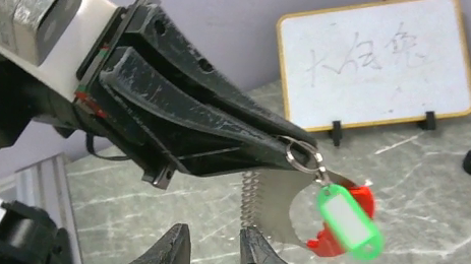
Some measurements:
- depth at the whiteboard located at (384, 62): 66 cm.
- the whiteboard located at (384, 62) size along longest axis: 30 cm.
